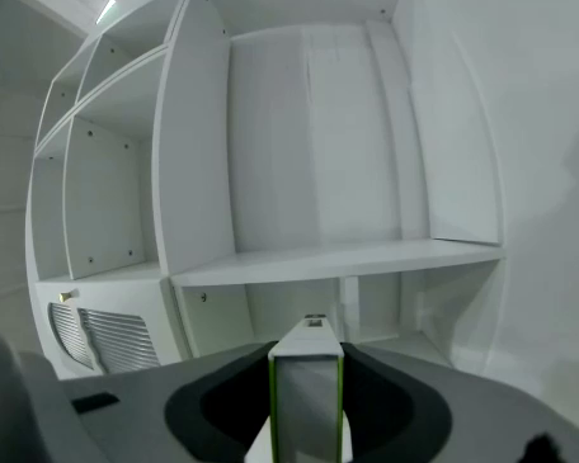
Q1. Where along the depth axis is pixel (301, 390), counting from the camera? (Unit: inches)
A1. 2.8 inches

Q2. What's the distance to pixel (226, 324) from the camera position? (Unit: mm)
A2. 356 millimeters

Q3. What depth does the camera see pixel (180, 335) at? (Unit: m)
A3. 0.247 meters

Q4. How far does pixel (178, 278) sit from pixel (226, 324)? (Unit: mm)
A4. 164 millimeters

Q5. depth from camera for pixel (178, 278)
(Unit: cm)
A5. 25.0 centimeters

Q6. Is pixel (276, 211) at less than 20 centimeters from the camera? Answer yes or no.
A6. No

